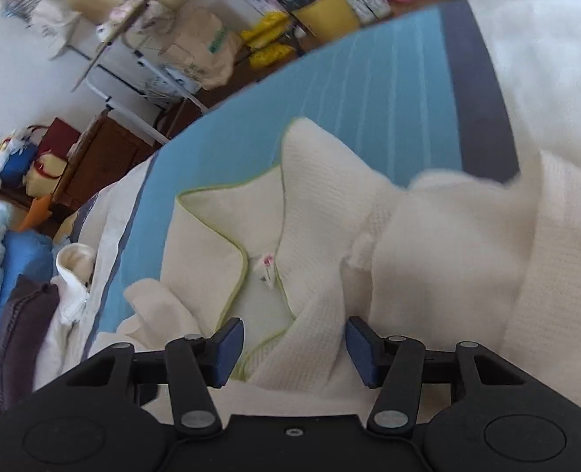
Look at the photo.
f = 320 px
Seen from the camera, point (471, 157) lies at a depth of 6 inches.
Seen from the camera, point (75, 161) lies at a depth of 40 inches.
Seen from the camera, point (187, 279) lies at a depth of 9 inches.
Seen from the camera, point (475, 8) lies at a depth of 8 inches.
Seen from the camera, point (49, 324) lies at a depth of 18 inches.
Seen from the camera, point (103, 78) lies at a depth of 57 inches.
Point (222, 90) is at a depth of 58 inches.
